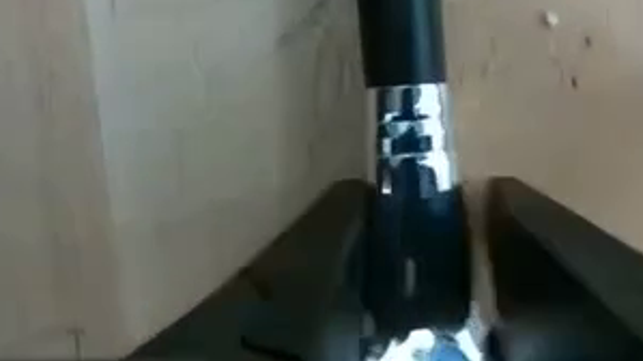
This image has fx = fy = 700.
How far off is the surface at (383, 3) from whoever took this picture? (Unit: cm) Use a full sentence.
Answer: From the lens, the surface at (383, 3) is about 8.9 cm away.
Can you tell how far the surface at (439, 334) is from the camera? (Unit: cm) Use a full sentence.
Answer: The surface at (439, 334) has a depth from the camera of 9.3 cm.
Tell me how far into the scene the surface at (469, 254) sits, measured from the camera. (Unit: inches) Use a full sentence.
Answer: The surface at (469, 254) appears at a camera distance of 3.7 in.
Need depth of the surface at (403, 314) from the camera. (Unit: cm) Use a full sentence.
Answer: Seen from the camera, the surface at (403, 314) lies at a depth of 9.3 cm.
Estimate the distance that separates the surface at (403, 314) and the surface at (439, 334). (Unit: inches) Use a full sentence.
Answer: The Euclidean distance from the surface at (403, 314) to the surface at (439, 334) measures 0.2 in.
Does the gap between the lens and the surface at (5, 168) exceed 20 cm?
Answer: no
